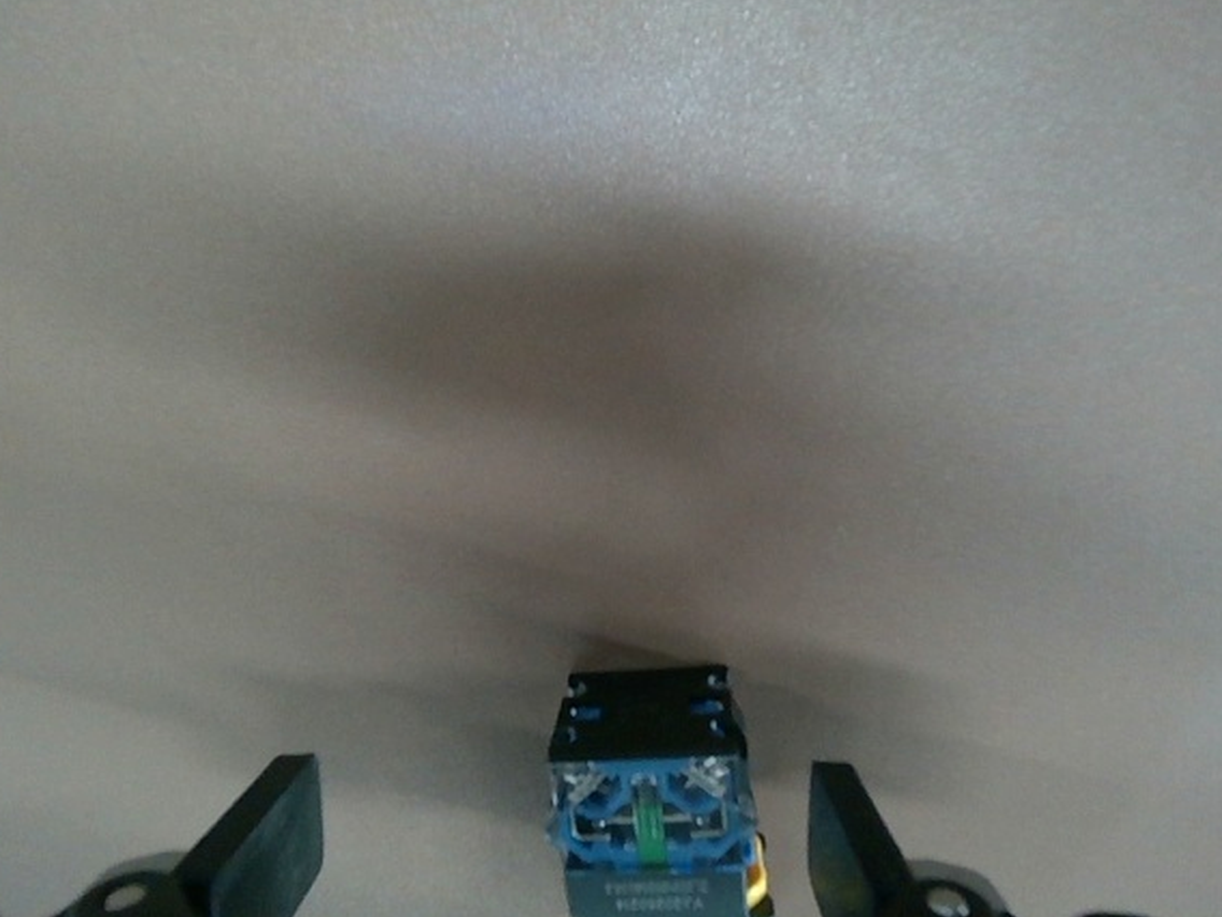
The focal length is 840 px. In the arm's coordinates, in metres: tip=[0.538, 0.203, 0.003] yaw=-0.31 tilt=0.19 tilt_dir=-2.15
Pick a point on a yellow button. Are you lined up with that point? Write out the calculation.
Yellow button: at (650, 786)
Spot straight below the gripper: (572, 780)
Gap right in the image ≈ 0.016 m
Gap up in the image ≈ 0.013 m
Image right, in the arm's axes = (cos(yaw), sin(yaw)) = (cos(-0.31), sin(-0.31)) = (0.952, -0.305)
Image up, in the arm's axes = (-sin(yaw), cos(yaw)) = (0.305, 0.952)
Move = gap right × image right + gap up × image up = 0.016 × (0.952, -0.305) + 0.013 × (0.305, 0.952) = (0.019, 0.007) m
Target = tip + move = (0.538, 0.203) + (0.019, 0.007) = (0.557, 0.210) m
Distance to move = √(0.019² + 0.007²) = 0.02025 m
Lined up (within 0.02 m)? 0.02025 ≥ 0.02, so no
